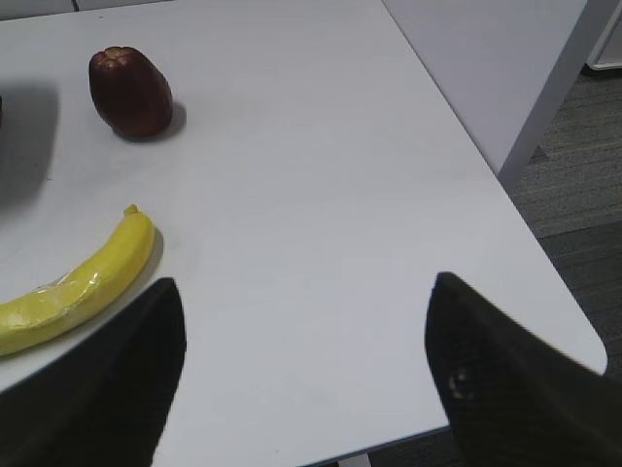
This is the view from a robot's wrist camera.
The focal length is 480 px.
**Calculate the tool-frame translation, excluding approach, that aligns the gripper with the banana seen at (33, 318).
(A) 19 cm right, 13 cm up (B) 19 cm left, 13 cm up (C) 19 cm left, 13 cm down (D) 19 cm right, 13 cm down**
(C) 19 cm left, 13 cm down

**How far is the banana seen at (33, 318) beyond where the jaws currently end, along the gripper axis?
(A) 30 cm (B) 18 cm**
(B) 18 cm

